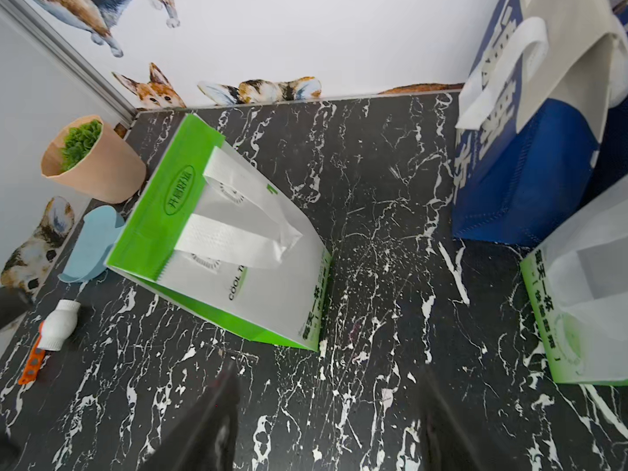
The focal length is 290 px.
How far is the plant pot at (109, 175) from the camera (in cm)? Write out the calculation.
Real size ≈ 12.3 cm
Edge pixels: (83, 192), (111, 127)
Apparent size = √((111 - 83)² + (192 - 127)²) = 71 px
Depth = focal length × real size / apparent size = 290 × 12.3 / 71 = 50.2 cm
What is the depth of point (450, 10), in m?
0.42
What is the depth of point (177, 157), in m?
0.20
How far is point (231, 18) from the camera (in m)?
0.51
